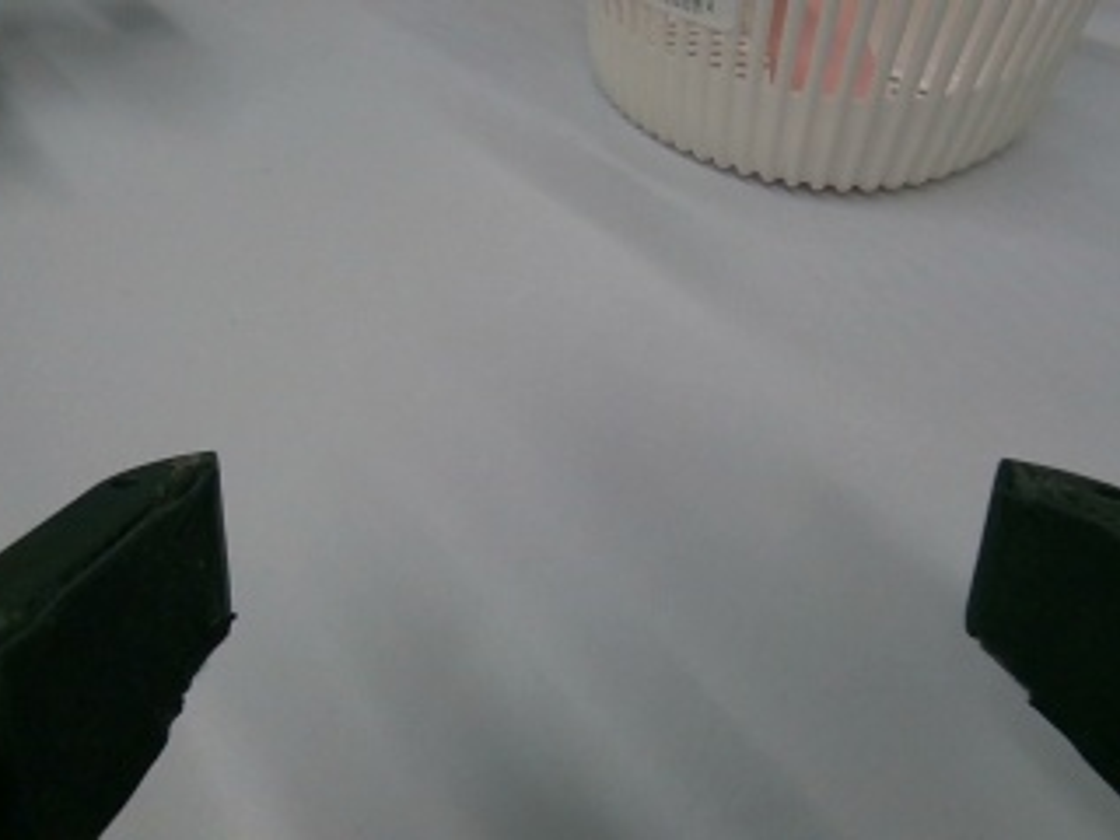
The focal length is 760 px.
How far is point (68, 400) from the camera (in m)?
0.198
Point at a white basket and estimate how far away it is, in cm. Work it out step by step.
Location: (880, 127)
Opposite edges: (610, 96), (1044, 96)
Span in pixels = 1044 - 610 = 434 px
Physical span ≈ 12.5 cm
Distance = focal length * physical span / span in pixels = 760 * 12.5 / 434 = 21.9 cm
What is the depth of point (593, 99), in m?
0.269
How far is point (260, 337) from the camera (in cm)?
20.6
